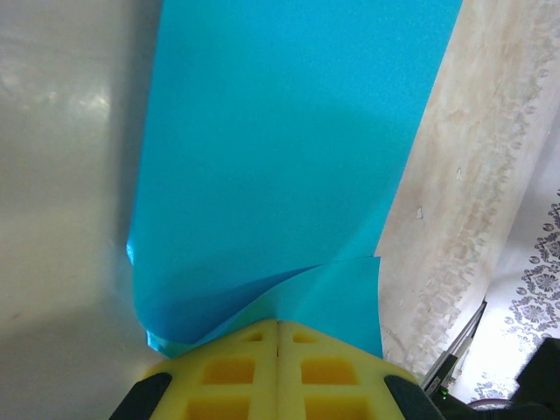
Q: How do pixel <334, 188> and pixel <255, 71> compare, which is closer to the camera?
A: Pixel <255, 71>
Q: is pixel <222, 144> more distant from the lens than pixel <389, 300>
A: No
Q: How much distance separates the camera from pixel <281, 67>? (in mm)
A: 65 millimeters
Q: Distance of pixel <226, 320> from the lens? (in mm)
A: 80 millimeters
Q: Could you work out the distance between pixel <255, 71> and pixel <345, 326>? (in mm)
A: 94 millimeters
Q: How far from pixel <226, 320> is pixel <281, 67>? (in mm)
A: 56 millimeters
